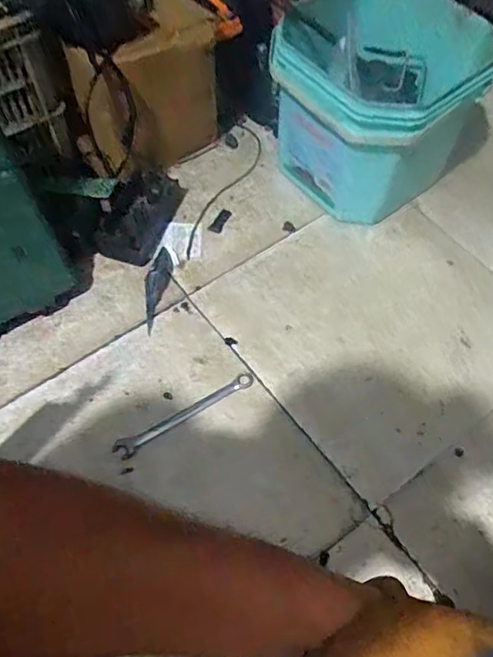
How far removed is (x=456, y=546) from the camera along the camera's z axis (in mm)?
642

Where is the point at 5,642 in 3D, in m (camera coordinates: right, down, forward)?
(-0.116, 0.152, 0.255)

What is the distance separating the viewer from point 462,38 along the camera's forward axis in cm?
81.5

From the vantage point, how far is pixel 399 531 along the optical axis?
660 millimetres

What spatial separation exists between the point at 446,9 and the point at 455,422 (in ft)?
1.919

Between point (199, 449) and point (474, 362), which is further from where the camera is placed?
point (474, 362)

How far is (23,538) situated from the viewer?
0.251 meters

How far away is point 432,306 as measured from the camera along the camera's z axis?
798 mm

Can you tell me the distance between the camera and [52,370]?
0.754 meters

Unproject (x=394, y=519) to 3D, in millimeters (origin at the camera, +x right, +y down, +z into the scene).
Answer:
(184, 238, 662)

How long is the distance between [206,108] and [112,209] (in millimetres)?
236

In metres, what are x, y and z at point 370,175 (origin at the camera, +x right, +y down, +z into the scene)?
(0.175, -0.216, 0.786)

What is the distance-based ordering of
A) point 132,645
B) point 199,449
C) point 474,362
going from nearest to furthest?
1. point 132,645
2. point 199,449
3. point 474,362

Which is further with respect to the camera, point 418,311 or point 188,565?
point 418,311

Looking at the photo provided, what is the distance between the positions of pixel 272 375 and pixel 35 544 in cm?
51.6

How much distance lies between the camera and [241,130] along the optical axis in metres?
0.992

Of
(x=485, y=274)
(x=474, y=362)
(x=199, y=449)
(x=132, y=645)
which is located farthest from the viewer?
(x=485, y=274)

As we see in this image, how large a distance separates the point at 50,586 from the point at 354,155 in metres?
0.678

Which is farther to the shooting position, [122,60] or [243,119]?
[243,119]

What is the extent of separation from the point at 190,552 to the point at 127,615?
4.4 centimetres

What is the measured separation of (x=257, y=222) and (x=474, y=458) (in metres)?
0.477

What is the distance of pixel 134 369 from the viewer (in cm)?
75.2

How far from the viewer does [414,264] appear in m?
0.827
